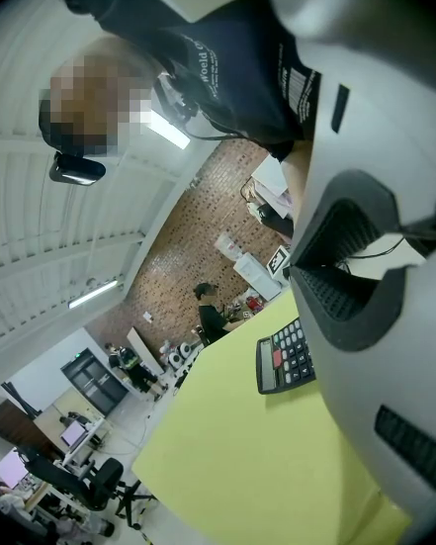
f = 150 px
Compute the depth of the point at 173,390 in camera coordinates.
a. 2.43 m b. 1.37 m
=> a.
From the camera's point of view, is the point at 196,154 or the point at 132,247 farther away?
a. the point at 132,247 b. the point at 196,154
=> a.
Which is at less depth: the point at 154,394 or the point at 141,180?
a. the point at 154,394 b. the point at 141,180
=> b.
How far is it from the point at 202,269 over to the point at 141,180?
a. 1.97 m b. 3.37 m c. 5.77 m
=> a.
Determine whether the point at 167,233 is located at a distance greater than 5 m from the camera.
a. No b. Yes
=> a.
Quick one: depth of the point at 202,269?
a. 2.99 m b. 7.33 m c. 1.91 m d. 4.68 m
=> a.
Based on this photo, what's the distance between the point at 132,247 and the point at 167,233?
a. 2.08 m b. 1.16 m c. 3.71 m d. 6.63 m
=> b.
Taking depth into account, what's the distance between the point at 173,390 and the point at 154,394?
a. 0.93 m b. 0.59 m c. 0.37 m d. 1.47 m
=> b.
